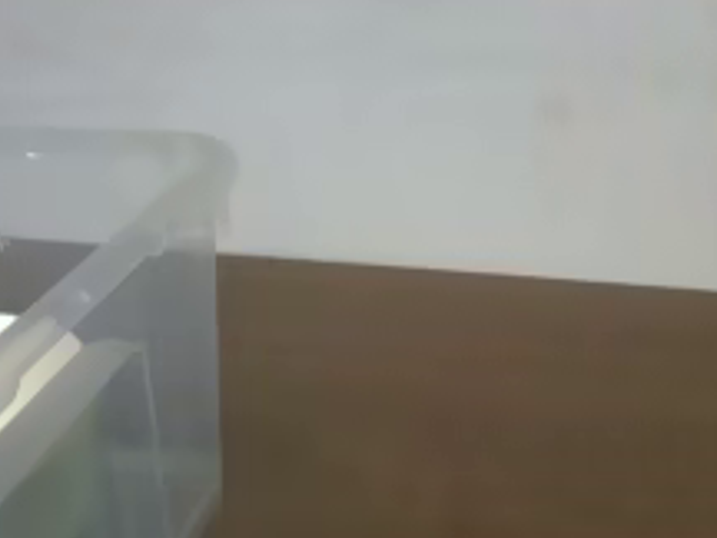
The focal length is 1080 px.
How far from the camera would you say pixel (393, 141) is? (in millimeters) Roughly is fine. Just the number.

622

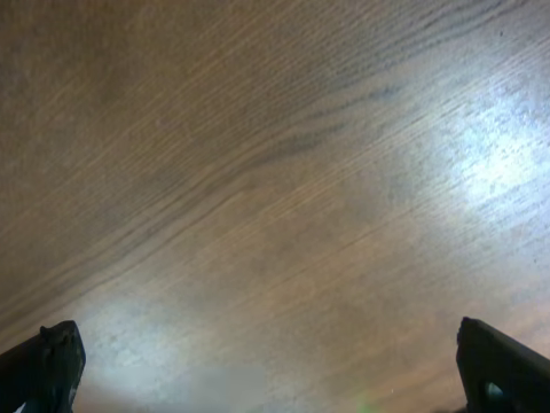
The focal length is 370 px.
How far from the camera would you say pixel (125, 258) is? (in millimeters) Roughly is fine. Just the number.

244

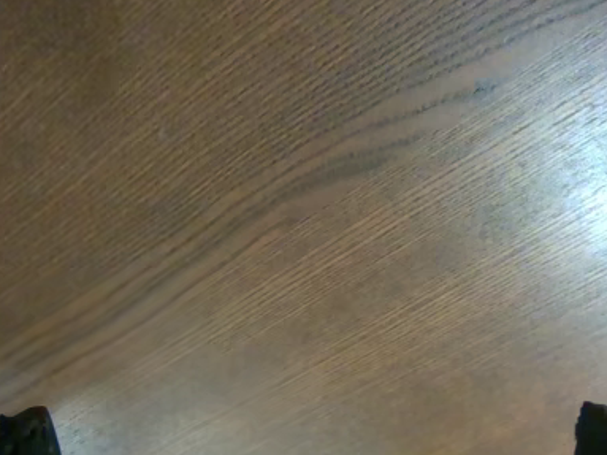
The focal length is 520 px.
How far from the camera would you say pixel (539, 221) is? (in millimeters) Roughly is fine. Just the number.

229

